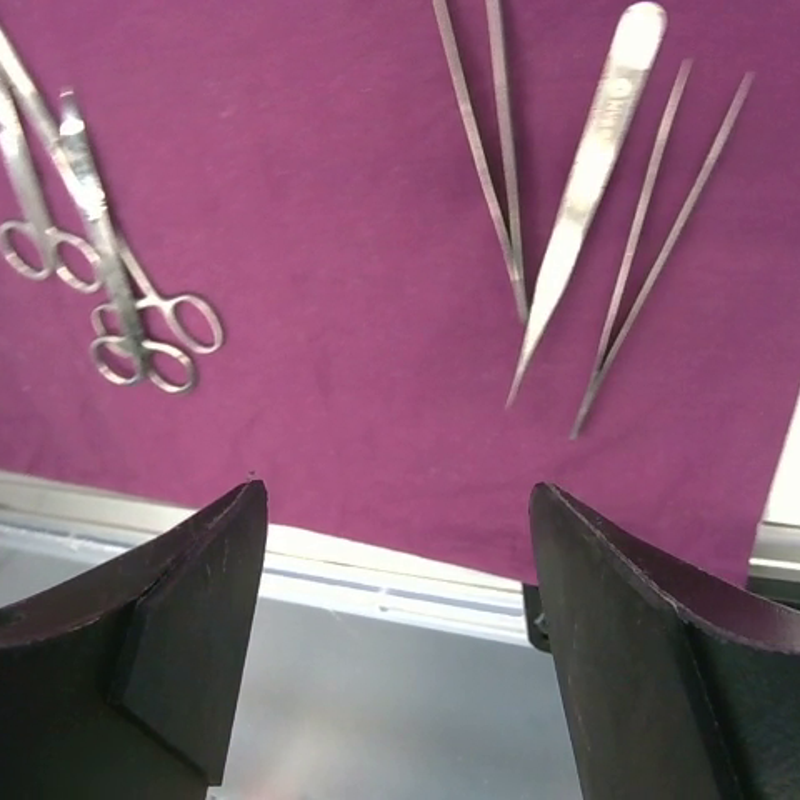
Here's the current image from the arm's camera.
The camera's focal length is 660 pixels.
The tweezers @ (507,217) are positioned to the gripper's right.
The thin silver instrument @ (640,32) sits 13 centimetres from the gripper's fingertips.
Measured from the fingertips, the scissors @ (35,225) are 23 centimetres away.
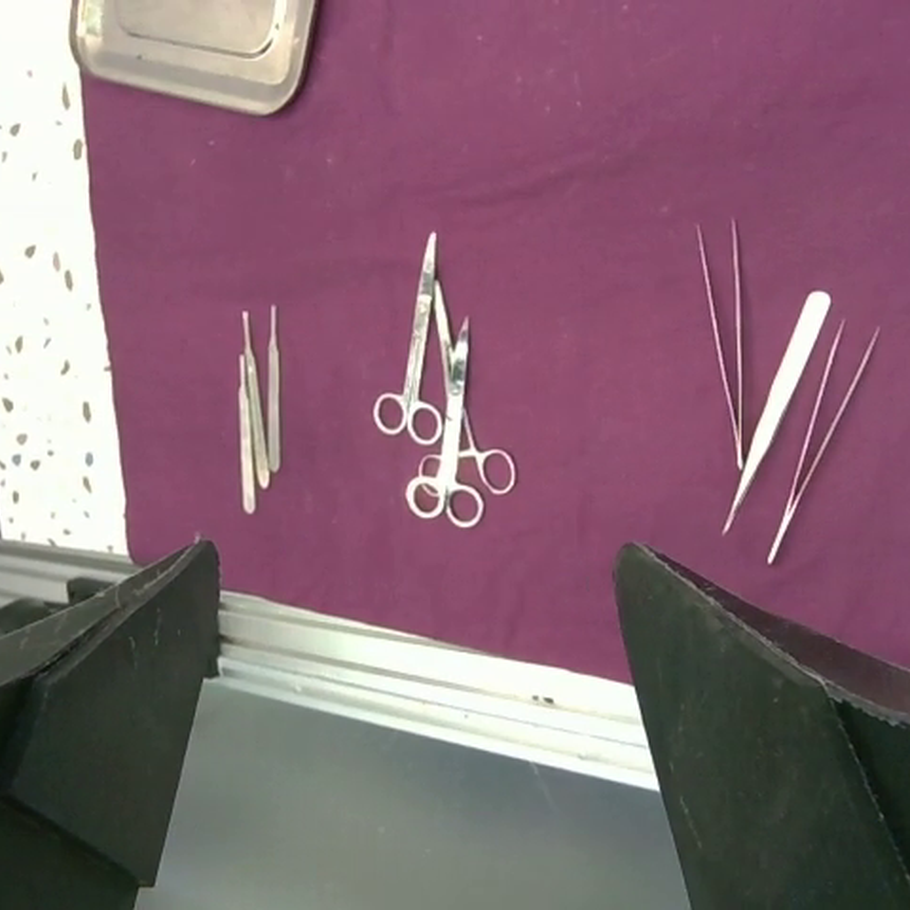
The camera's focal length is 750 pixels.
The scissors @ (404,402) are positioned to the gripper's left.
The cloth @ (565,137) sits 35 centimetres from the gripper's fingertips.
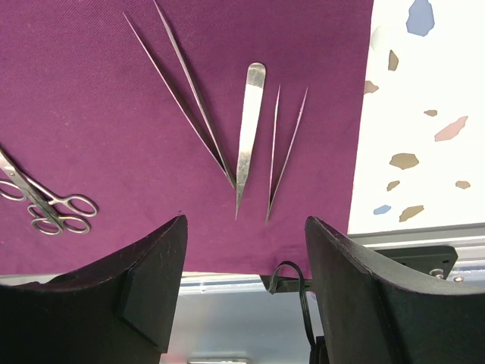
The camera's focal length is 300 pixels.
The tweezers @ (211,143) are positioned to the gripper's left.
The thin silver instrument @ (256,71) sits 8 centimetres from the gripper's fingertips.
